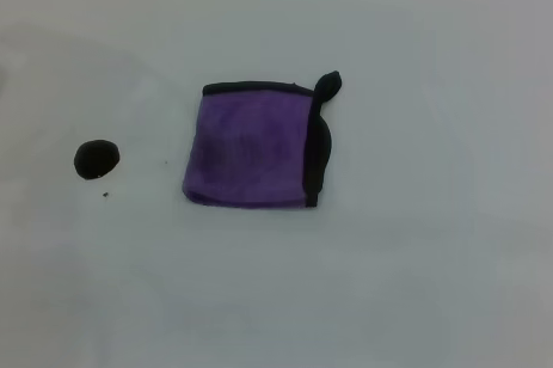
Is the arm more likely to bump nearby things while moving the stain than while moving the rag?
No
Claim one: the rag is longer than the stain. Claim two: the rag is shorter than the stain. Which one can be rejected, claim one or claim two?
Claim two
If the rag were turned to face the stain, would it be facing to the right or left in the photo?
Left
To move the stain to the centre of the picture, should it be slid left or right?
Right
